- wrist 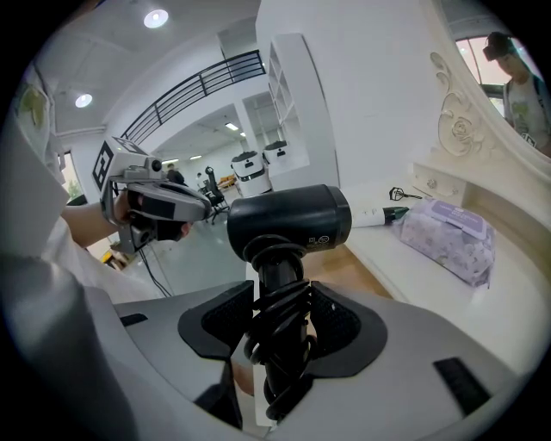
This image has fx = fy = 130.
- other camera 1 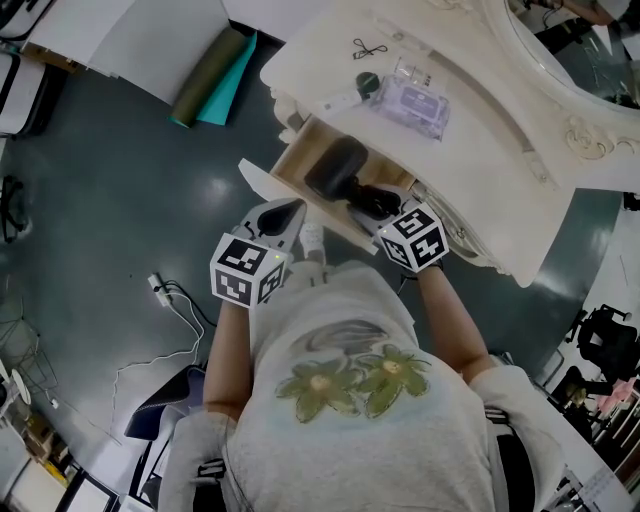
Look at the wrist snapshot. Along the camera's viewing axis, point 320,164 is 105 centimeters out.
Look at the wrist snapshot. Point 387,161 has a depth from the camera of 50 centimeters.
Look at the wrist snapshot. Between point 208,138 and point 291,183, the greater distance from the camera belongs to point 208,138.
